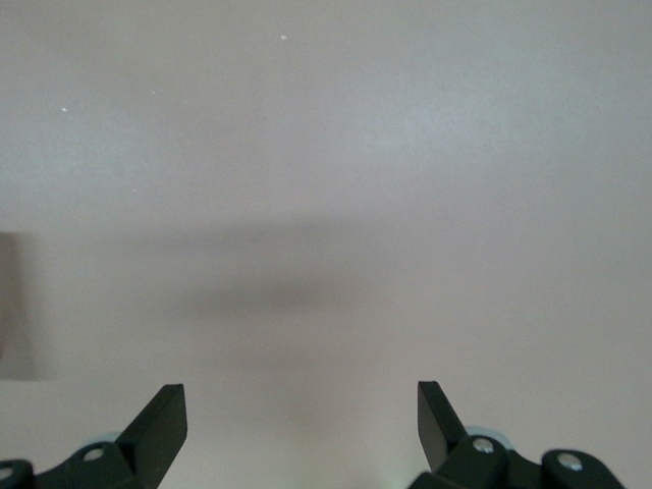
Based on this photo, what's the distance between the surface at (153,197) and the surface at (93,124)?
13.5 centimeters
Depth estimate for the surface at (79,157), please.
58.4 centimeters
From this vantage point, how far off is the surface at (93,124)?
57.3 centimeters
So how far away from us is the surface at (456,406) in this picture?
60.6 centimeters
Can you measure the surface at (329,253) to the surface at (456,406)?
31.1 centimeters
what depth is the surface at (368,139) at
54.4 centimeters
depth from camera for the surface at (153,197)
58.6 centimeters
